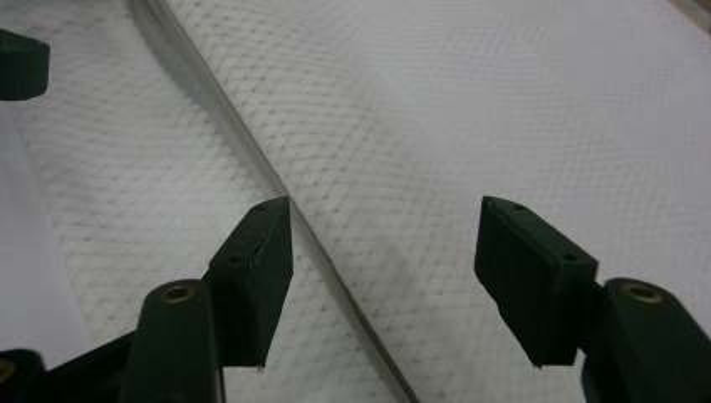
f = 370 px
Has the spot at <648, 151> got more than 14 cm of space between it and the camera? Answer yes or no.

yes

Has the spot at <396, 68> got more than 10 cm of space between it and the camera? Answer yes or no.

yes

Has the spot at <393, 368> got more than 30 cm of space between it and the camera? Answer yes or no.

no

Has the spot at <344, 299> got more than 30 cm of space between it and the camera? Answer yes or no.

no

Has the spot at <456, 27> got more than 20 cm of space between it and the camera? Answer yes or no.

yes

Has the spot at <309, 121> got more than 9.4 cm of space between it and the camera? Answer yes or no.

yes

